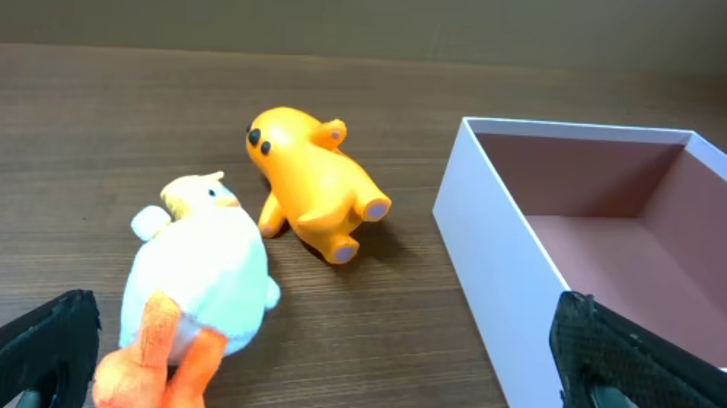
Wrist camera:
Compute the distance along the gripper's forward axis from the finger tips to the orange duck toy at <313, 181>. [meters]

0.204 m from the fingertips.

In which direction and by how much should the end effector translate sideways to align with the orange duck toy at <313, 181>, in meters?

For the orange duck toy at <313, 181>: 0.009 m to the left.

